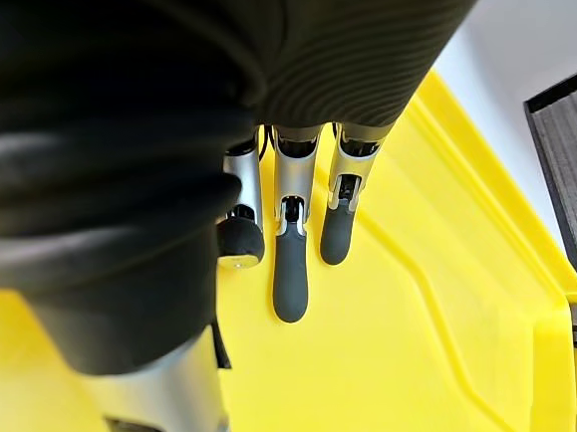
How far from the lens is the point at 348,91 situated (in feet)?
0.250

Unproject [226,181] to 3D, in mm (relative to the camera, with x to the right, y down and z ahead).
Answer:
(-13, -7, 60)

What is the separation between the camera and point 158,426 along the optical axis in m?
0.062

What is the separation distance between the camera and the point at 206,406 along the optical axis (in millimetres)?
69

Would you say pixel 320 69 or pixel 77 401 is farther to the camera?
pixel 77 401

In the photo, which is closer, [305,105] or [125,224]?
[125,224]

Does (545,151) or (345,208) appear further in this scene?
(545,151)

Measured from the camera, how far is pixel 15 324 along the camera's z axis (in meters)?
0.090

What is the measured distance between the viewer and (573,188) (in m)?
0.722

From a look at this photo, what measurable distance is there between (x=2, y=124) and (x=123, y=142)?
0.048 feet

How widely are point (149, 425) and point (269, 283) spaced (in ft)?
0.298

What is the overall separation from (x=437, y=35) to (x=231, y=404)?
0.139 metres

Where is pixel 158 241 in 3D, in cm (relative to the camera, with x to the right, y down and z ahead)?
(-2.2, 0.4, 5.1)

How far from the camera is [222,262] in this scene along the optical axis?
120mm

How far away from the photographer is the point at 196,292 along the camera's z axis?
6.1 centimetres

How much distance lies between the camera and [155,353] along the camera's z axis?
0.192ft
